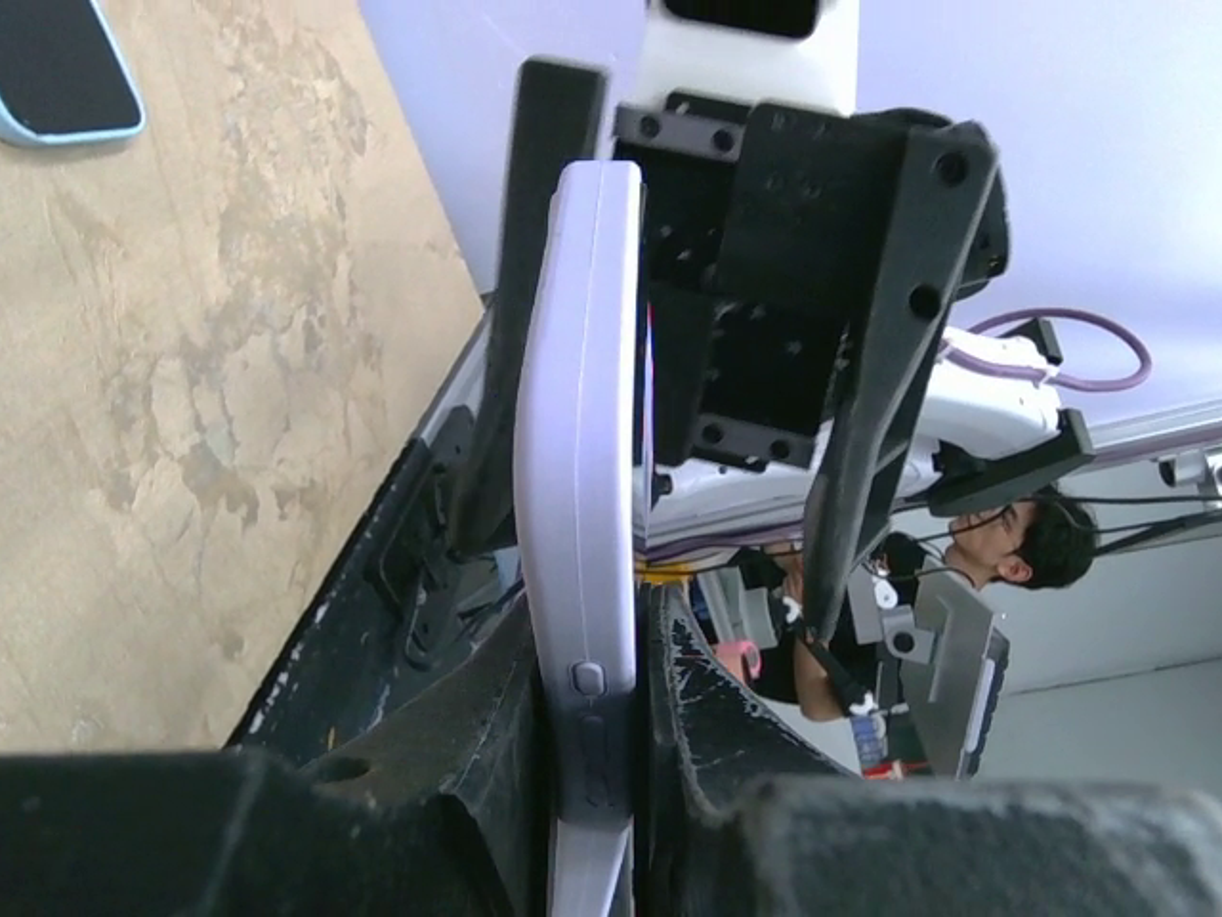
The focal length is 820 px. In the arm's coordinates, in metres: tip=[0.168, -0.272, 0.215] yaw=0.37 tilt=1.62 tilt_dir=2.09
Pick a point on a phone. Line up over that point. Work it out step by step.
Phone: at (31, 48)
Going straight down, the gripper lands: left of the picture
Gap right in the picture ≈ -0.113 m, ignoring height (the point only appears right of the landing spot because of the viewpoint)
Gap up in the picture ≈ 0.231 m
Picture right, in the arm's axes = (cos(yaw), sin(yaw)) = (cos(0.37), sin(0.37)) = (0.932, 0.362)
Picture up, in the arm's axes = (-sin(yaw), cos(yaw)) = (-0.362, 0.932)
Move = gap right × picture right + gap up × picture up = -0.113 × (0.932, 0.362) + 0.231 × (-0.362, 0.932) = (-0.189, 0.174) m
Goal = tip + move = (0.168, -0.272) + (-0.189, 0.174) = (-0.021, -0.098) m
Distance to move = √((-0.189)² + 0.174²) = 0.257 m
Already lined up (within 0.02 m)? 0.257 ≥ 0.02, so no
